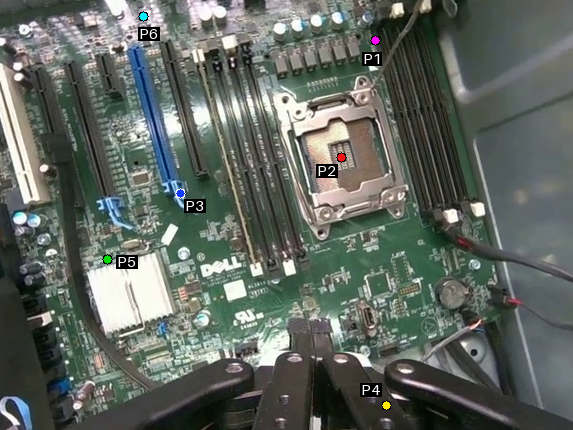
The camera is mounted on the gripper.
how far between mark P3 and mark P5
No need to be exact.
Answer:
7 cm
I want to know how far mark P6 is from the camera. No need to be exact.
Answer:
25 cm
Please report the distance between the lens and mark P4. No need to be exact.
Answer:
8 cm
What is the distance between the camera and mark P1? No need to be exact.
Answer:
26 cm
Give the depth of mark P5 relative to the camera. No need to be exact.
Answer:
24 cm
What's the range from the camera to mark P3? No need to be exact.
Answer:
23 cm
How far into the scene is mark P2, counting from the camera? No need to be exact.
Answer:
26 cm
